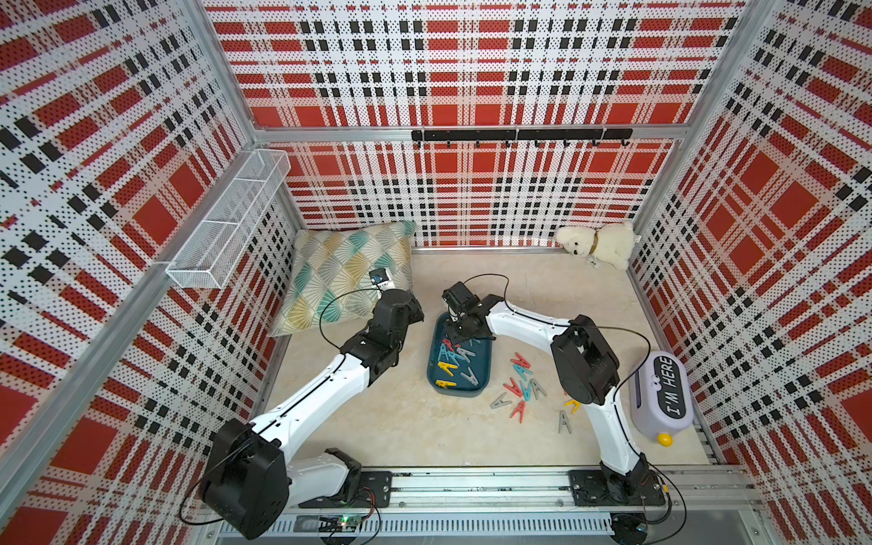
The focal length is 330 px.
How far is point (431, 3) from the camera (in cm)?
71.3
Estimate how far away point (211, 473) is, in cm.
41.8
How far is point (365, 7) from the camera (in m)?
0.716
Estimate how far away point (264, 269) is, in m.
0.994
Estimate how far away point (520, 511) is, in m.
0.734
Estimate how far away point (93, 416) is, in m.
0.522
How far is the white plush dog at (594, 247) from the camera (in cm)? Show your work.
True span ~ 14.3 cm
Edges: (594, 227), (594, 267)
Span in pixels = 267 - 227 = 40 px
Distance = focal length * true span / span in pixels = 330 * 14.3 / 40 = 118.0 cm
